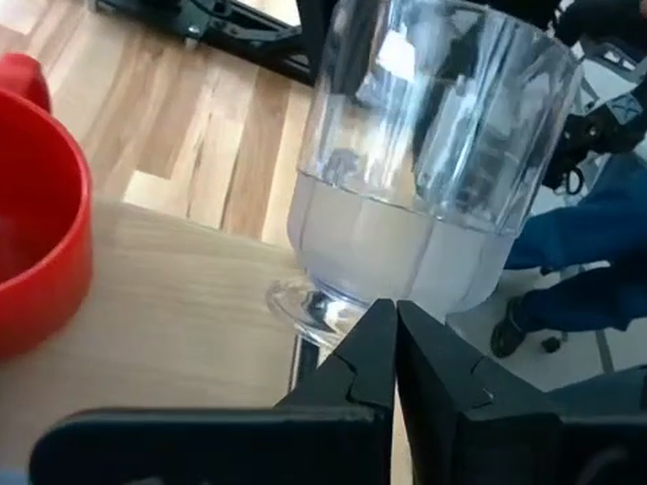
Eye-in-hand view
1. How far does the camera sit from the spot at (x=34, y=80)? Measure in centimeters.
Around 18.4 centimeters.
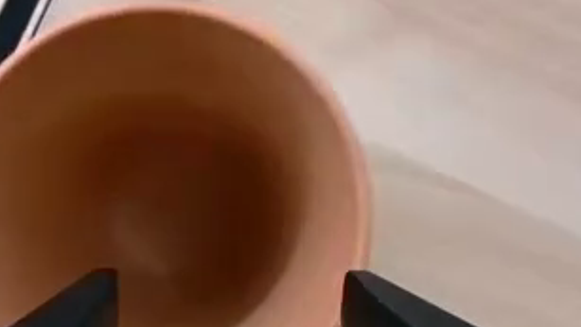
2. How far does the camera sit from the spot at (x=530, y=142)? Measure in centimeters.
Around 26.8 centimeters.
